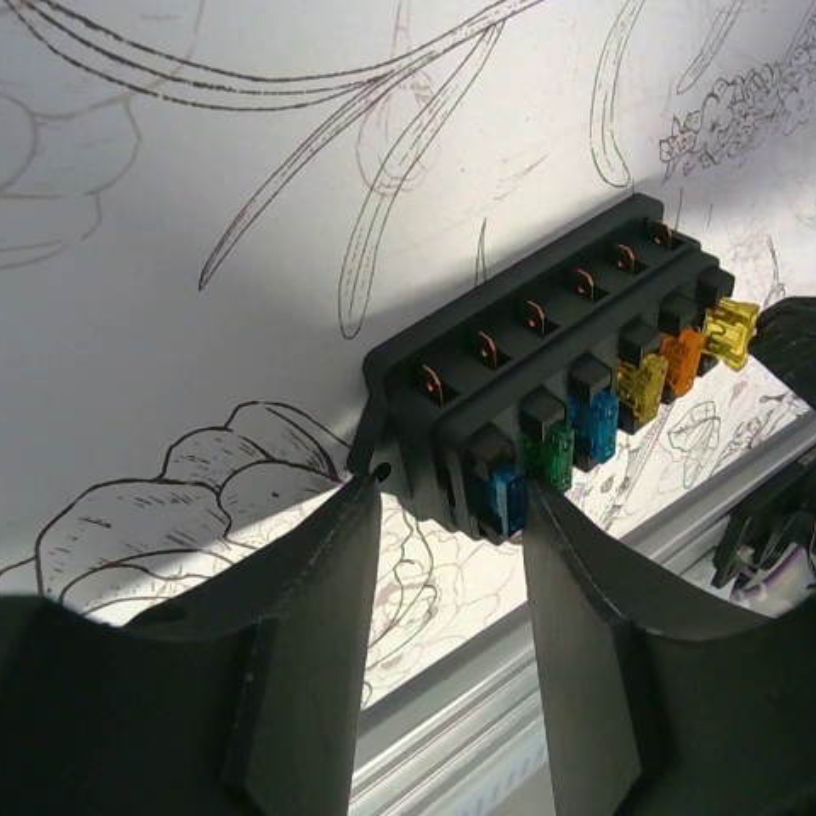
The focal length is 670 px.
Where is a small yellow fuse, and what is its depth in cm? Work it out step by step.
Pixel: (733, 322)
Edge pixels: (721, 359), (736, 302)
Size in the image = √((736 − 721)² + (359 − 302)²) = 59 px
True size ≈ 1.5 cm
Distance from the camera = focal length × true size ÷ size in the image = 670 × 1.5 ÷ 59 = 17.0 cm
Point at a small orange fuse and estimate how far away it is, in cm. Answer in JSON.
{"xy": [680, 349], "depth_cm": 16.5}
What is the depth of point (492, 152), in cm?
13.8
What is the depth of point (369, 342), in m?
0.140
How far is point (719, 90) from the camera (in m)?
0.181
